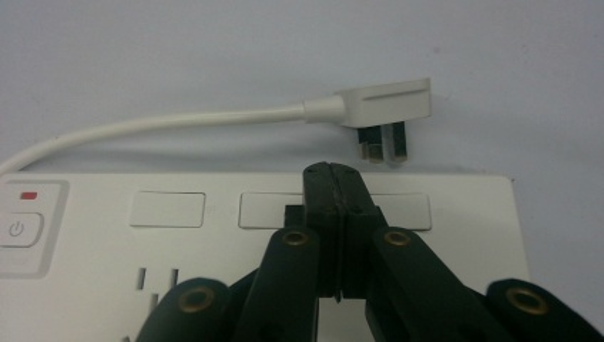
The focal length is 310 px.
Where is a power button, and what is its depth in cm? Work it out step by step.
Position in the image: (19, 224)
Edge pixels: (21, 213), (21, 247)
Size in pixels = 247 - 213 = 34 px
Physical size ~ 1.4 cm
Distance from the camera = focal length * physical size / size in pixels = 310 * 1.4 / 34 = 12.8 cm
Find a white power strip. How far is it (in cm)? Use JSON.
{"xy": [110, 237], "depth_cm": 12.2}
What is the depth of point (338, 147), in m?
0.155
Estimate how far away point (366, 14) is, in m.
0.179
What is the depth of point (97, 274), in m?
0.118
